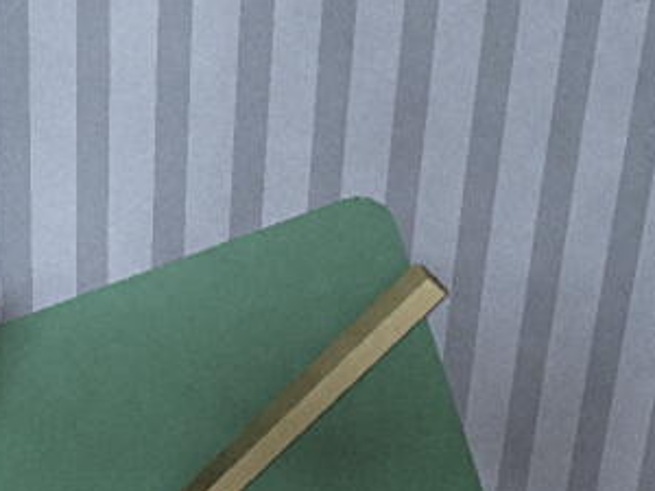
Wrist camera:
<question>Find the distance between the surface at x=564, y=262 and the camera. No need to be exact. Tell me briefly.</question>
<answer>It's roughly 9 inches from the lens.</answer>
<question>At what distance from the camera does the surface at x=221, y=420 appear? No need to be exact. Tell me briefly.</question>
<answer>Estimated at 9 inches.</answer>
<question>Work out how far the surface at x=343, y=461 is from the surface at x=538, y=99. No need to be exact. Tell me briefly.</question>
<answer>About 3 inches.</answer>
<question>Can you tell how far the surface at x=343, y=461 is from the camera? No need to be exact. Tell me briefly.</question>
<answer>Roughly 9 inches.</answer>
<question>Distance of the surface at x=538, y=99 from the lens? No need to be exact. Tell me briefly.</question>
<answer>I'd estimate 9 inches.</answer>
